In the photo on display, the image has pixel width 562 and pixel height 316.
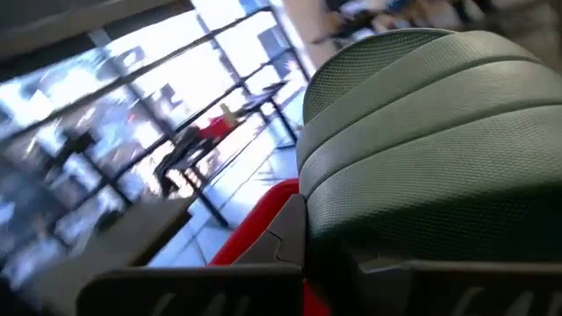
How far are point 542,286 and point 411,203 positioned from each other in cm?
3.4

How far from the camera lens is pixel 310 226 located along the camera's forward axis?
0.09 metres

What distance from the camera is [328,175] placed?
0.289 feet

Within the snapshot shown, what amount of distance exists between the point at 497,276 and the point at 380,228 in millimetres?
38

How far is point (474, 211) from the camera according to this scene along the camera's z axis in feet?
0.21

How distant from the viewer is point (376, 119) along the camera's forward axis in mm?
86

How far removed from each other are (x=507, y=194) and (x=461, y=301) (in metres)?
0.04

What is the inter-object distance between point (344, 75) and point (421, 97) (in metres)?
0.03

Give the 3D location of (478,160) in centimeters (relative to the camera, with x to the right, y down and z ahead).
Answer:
(4.4, 0.0, 6.5)

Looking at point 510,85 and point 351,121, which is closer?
point 510,85

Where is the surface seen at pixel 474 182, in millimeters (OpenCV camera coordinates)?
(43, 5, 64)

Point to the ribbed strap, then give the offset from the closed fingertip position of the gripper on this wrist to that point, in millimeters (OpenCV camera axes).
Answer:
(421, 132), offset (26, -26, -33)

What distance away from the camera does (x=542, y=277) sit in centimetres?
3.5

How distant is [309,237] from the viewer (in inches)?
3.22

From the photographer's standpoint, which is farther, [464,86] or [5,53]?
[5,53]

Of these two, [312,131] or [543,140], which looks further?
[312,131]

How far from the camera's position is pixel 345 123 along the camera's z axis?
0.304 ft

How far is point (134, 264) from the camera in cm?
97.2
